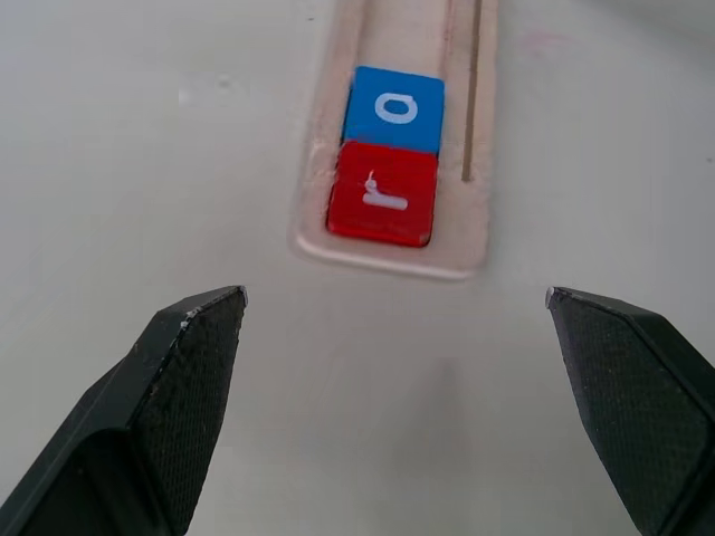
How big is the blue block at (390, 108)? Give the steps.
True size ≈ 3.1 cm
Edge pixels: (350, 102), (443, 116)
Size in pixels = √((443 − 350)² + (116 − 102)²) = 94 px
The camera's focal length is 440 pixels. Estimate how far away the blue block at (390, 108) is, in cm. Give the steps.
Depth = focal length × true size ÷ size in pixels = 440 × 3.1 ÷ 94 = 14.5 cm
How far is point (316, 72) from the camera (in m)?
0.159
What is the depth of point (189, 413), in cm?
7.1
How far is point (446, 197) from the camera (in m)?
0.141
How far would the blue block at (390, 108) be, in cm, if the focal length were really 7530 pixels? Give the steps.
Depth = focal length × true size ÷ size in pixels = 7530 × 3.1 ÷ 94 = 248.3 cm
